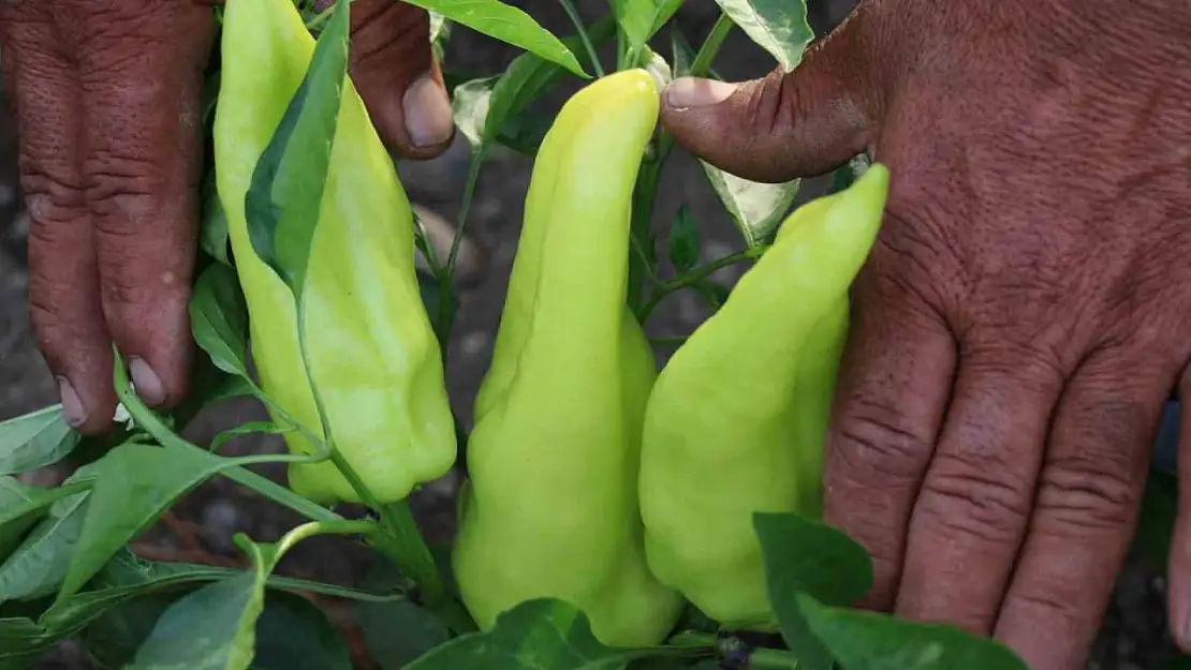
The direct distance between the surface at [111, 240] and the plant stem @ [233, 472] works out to 8.9 cm.
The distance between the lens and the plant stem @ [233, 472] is 37.7 cm.
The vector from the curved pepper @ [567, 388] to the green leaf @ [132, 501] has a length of 9.1 cm.
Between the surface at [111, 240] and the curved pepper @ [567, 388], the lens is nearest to the curved pepper @ [567, 388].
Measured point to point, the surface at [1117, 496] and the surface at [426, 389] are 15.2 cm apart.
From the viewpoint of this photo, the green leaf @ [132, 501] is 35.0 cm away.
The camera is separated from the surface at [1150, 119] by 40.1 cm.
